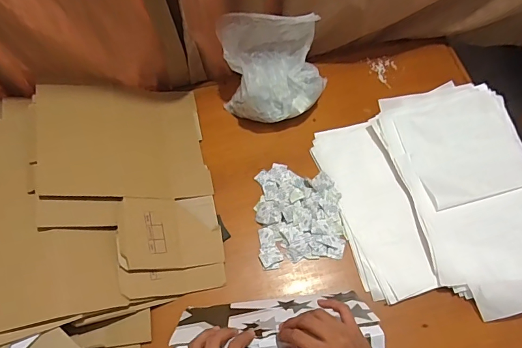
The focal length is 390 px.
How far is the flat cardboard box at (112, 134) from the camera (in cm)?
75.9
